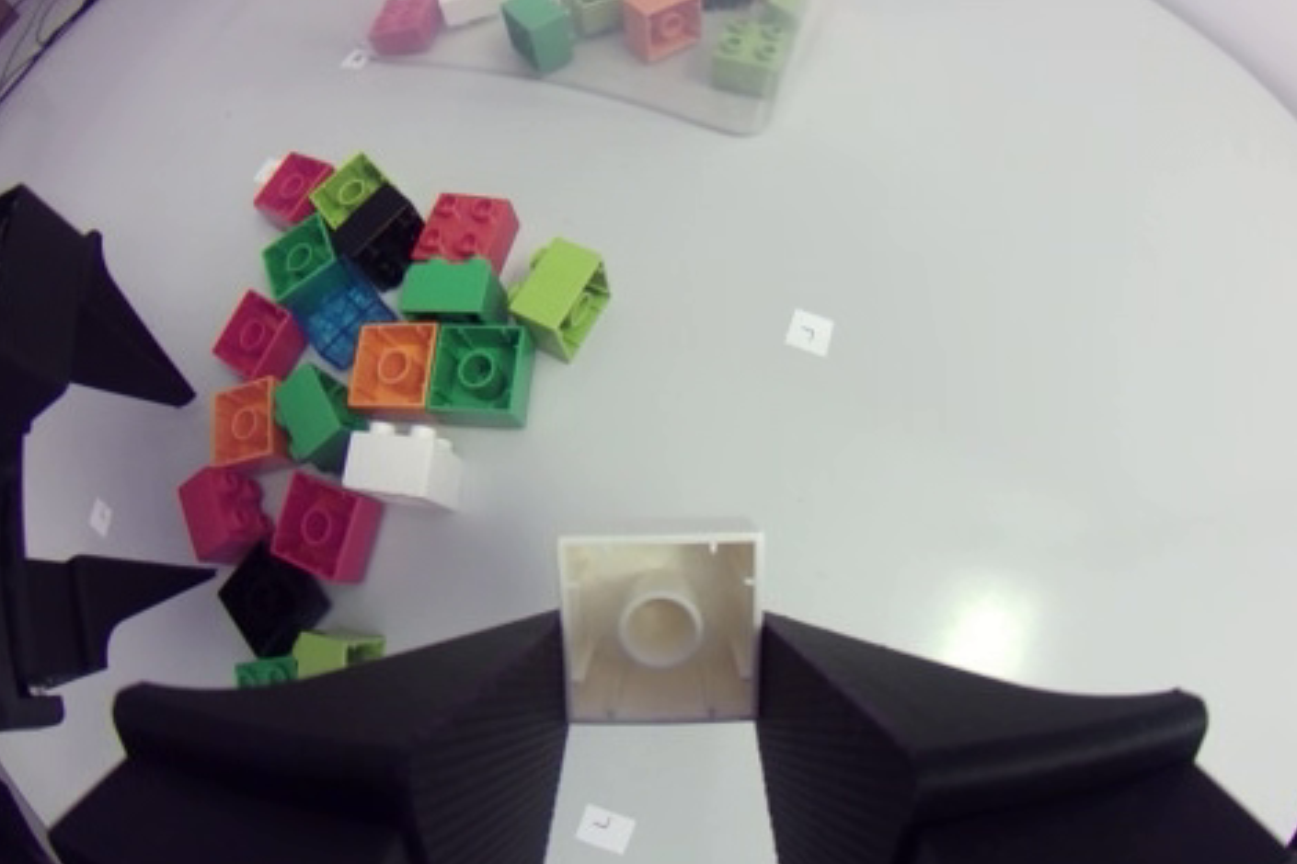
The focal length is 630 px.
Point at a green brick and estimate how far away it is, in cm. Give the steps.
Pixel: (558, 299)
Edges: (536, 337), (586, 251)
Apparent span = sqrt((586 - 536)**2 + (337 - 251)**2) = 99 px
Real span ~ 3.4 cm
Distance from the camera = focal length * real span / apparent span = 630 * 3.4 / 99 = 21.6 cm
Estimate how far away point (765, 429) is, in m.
0.221
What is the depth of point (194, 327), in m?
0.236
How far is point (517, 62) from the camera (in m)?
0.245
